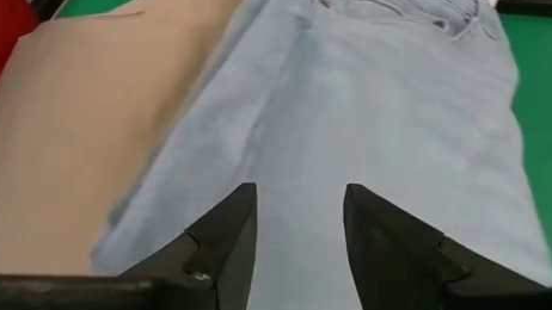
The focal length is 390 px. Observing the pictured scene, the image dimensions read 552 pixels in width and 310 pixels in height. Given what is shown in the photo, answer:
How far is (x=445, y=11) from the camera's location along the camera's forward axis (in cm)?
32.4

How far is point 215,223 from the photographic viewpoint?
7.9 cm

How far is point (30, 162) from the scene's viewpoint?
207 mm

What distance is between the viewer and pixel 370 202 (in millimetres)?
93

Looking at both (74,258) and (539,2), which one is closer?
(74,258)

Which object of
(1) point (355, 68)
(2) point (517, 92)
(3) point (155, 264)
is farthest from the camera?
(2) point (517, 92)

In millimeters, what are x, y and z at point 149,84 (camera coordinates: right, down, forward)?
(-79, -45, 237)

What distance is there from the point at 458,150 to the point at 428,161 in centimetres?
2.4

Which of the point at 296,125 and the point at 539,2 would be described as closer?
the point at 296,125

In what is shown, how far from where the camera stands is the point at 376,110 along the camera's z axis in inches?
9.38

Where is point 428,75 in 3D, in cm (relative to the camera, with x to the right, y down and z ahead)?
(10.4, -5.5, 26.9)

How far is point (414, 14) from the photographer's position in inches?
12.37

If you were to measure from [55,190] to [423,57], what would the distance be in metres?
0.252

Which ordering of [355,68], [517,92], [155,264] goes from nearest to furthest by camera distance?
1. [155,264]
2. [355,68]
3. [517,92]

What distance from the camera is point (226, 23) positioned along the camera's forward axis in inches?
10.82

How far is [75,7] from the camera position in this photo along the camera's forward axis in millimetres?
472

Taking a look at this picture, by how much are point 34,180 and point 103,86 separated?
2.78 inches

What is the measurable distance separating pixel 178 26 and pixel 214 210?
219mm

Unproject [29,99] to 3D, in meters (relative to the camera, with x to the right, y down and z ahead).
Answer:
(-0.154, -0.035, 0.230)

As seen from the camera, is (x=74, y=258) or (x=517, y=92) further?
(x=517, y=92)

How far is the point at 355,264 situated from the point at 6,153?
0.677ft

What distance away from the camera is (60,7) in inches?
18.61

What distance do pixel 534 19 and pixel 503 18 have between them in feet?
0.104
